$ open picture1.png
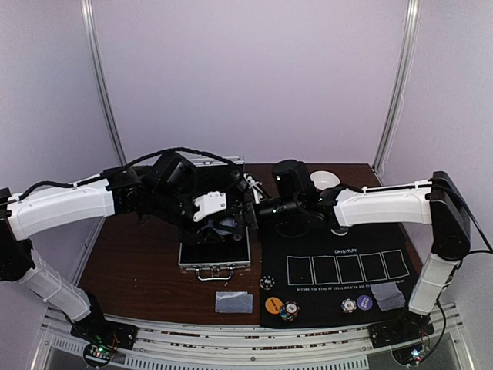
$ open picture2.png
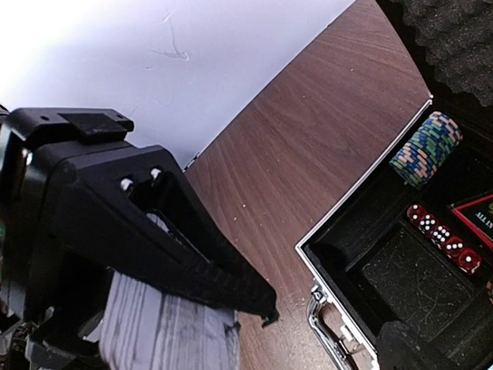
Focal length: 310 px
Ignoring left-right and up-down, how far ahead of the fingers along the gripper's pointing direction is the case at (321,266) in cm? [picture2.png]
Roughly 15.1 cm ahead of the tips.
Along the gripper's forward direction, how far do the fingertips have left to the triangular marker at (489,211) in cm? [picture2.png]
Around 11.5 cm to go.
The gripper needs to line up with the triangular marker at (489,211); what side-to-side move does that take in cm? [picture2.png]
Probably 19.6 cm to the right.
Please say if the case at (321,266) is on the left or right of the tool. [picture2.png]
Right!
